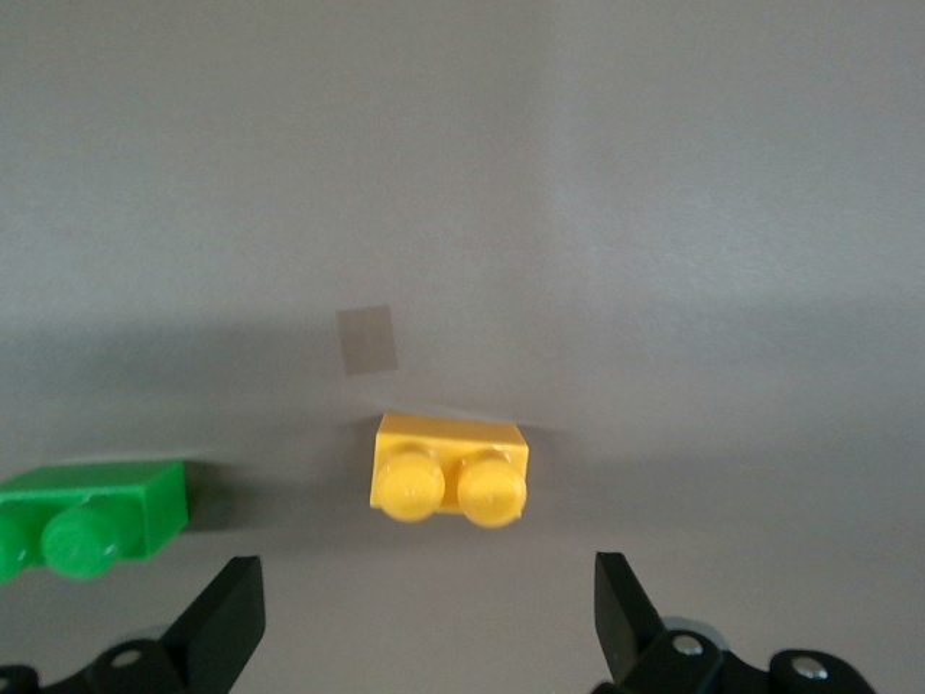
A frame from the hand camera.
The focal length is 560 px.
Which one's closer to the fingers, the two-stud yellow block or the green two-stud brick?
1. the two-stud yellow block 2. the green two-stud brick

1

